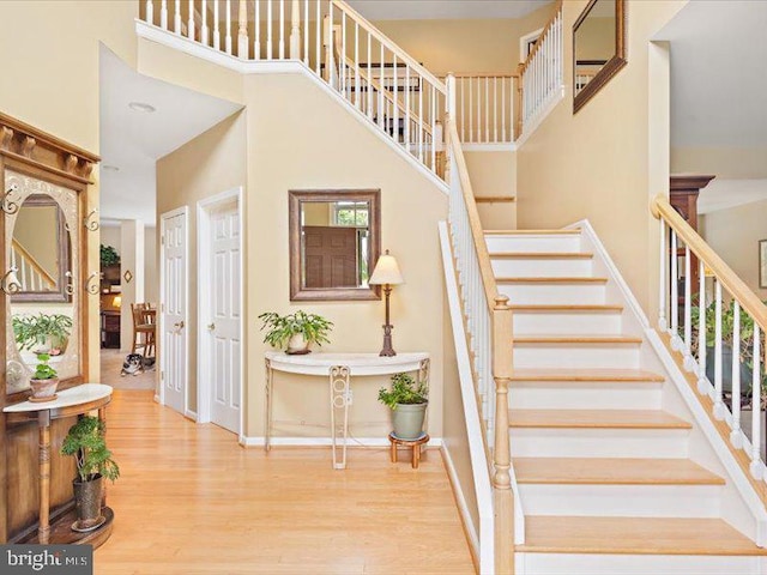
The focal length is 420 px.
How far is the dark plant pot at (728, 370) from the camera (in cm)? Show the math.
Edges: (726, 344), (726, 393)
Physical size: about 26.6 cm
Size in pixels = 393 - 344 = 49 px
Depth = focal length * physical size / size in pixels = 420 * 26.6 / 49 = 228.0 cm
